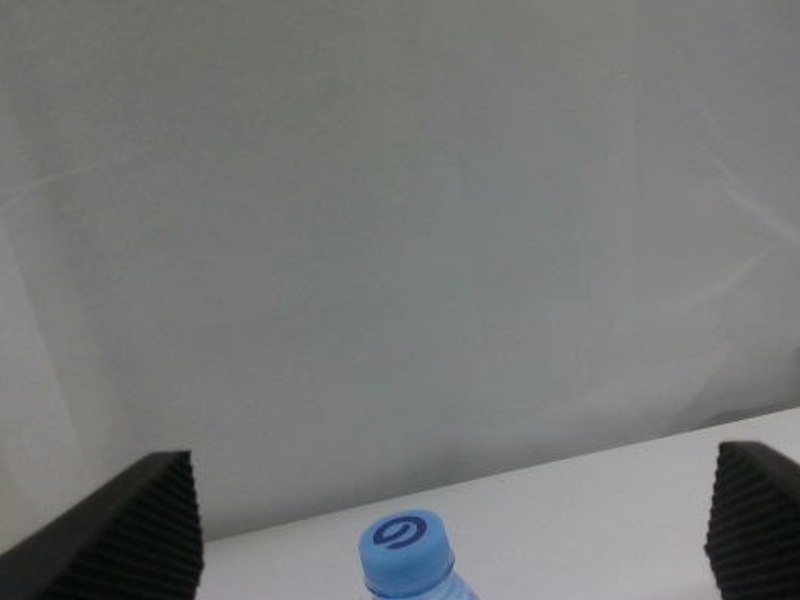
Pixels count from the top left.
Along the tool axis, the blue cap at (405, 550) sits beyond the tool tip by 5 inches.
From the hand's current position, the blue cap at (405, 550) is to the left.
